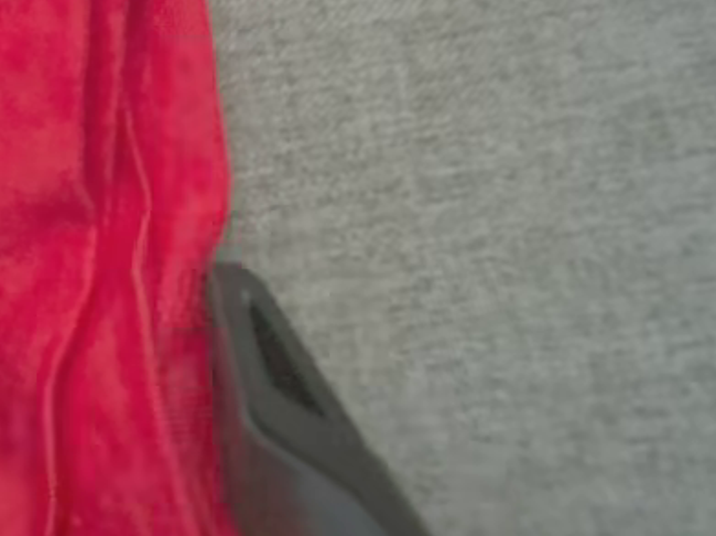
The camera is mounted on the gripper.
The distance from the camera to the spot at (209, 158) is 101 mm.
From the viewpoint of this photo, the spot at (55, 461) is 89 mm away.
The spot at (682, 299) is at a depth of 108 mm.
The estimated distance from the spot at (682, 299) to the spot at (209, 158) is 50 mm.
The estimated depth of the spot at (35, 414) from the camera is 89 mm.
